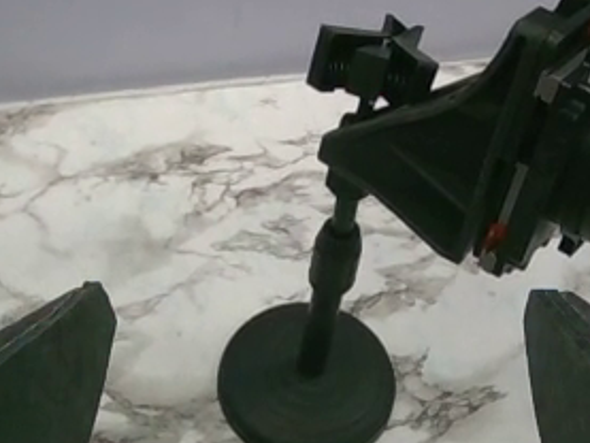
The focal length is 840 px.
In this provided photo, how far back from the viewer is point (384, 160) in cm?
33.9

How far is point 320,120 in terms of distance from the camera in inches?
27.33

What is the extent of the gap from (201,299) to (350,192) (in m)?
0.214

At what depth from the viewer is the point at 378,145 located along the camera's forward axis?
0.339 meters

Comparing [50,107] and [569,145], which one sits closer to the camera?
[569,145]

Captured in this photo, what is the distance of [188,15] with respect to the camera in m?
0.663

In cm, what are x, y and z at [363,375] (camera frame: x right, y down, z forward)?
(4.3, 9.5, 51.5)

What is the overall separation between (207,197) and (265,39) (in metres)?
0.162

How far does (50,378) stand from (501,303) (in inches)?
19.76

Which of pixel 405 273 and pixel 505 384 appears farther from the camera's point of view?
pixel 405 273

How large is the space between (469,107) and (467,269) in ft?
1.068

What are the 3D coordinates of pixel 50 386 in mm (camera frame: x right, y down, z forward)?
(-35, 23, 122)

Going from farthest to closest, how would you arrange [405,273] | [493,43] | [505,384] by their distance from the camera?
[493,43] → [405,273] → [505,384]

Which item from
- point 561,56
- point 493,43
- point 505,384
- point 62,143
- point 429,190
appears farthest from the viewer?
point 493,43

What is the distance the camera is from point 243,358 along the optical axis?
511mm

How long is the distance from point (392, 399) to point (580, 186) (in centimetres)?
26.8

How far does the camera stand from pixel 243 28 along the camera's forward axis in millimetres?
688

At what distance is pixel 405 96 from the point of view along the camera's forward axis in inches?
13.37

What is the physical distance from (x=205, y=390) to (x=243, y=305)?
6.8 centimetres

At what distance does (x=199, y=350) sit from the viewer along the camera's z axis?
532 mm

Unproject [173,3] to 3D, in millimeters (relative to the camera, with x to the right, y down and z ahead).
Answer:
(-93, -169, 650)

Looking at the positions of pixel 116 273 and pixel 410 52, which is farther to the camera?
pixel 116 273

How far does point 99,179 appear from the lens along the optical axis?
618 mm
